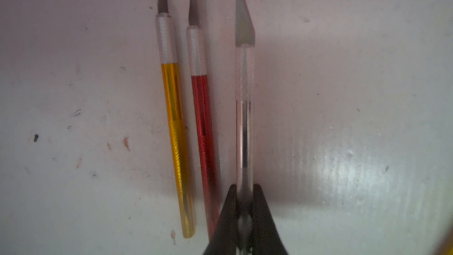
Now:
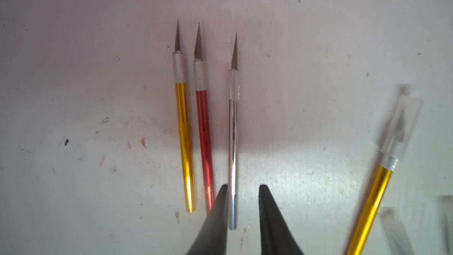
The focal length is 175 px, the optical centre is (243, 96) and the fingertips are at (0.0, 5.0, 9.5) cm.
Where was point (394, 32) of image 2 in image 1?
out of view
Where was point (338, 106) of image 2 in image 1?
[420, 105]
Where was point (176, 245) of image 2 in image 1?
out of view
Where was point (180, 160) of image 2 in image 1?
[172, 170]
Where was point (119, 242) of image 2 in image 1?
out of view
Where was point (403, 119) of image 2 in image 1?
out of view
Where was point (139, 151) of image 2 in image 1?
[122, 154]
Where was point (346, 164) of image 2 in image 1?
[421, 193]
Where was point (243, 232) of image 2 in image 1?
out of view
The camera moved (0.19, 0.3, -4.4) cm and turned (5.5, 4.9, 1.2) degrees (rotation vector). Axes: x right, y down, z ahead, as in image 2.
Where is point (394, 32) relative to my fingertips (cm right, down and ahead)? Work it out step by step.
Same point in image 1: out of view, so can't triangulate
Estimated depth ≈ 11.8 cm
Right of the camera ≈ 10.2 cm
Down from the camera ≈ -4.1 cm
From the fingertips = (right, down, depth) − fingertips = (10.2, -4.1, 11.8) − (0.0, 5.0, 9.5) = (10.2, -9.1, 2.3) cm
Would closing now pinch that exact spot? no
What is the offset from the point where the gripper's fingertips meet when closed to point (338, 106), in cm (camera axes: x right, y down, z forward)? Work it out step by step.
Same point in image 1: (420, 105)
Lens distortion: small
Without the rotation = (420, 105) rotated by (-5.5, -4.9, -1.2) degrees = (394, 117)
Parallax in x = 394 − 338 = 56 px
Pixels from centre = 394 − 243 = 151 px
Depth = (focal length × move right − pixels from centre × move ahead) / parallax = (175 × 0.19 − 151 × (-4.4)) / 56 = (33.25 − (-664.4)) / 56 = 697.65 / 56 = 12.5 cm
Right of the camera = (x − centre x) × depth / focal length = (338 − 243) × 12.5 / 175 = 6.8 cm
Down from the camera = (y − centre y) × depth / focal length = (106 − 96) × 12.5 / 175 = 0.7 cm
From the fingertips = (right, down, depth) − fingertips = (6.8, 0.7, 12.5) − (0.0, 5.0, 9.5) = (6.8, -4.3, 3.0) cm
Would closing now pinch that exact spot? no
